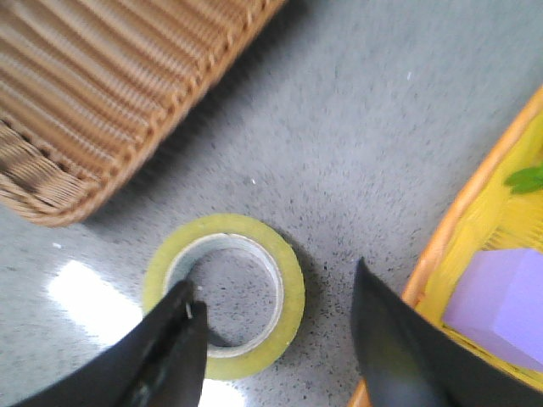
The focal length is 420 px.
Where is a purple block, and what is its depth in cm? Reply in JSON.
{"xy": [495, 307], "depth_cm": 26.3}
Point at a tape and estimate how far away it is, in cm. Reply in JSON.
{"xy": [221, 231], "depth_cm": 29.2}
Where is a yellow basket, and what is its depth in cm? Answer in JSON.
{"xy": [487, 218], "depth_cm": 31.4}
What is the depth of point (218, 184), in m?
0.350
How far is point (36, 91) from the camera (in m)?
0.351
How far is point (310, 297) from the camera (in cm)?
32.8
